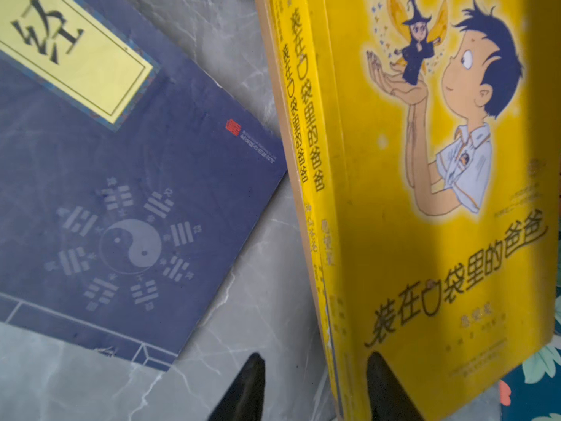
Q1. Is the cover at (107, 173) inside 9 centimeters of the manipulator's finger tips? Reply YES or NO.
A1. NO

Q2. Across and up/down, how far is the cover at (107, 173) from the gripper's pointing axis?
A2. Shift 3.5 inches left and 2.1 inches up.

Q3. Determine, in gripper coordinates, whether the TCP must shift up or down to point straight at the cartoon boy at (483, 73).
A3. Shift up.

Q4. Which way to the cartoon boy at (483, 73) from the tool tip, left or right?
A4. I'm going with right.

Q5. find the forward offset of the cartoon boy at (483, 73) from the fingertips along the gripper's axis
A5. The cartoon boy at (483, 73) is 2.9 inches ahead.

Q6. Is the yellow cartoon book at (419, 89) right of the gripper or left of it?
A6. Right, that's it.

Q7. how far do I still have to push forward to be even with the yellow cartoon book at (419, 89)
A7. 2.3 inches from the fingertips.

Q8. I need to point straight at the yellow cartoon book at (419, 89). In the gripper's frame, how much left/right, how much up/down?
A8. Move 1.8 inches right and 3.3 inches up.

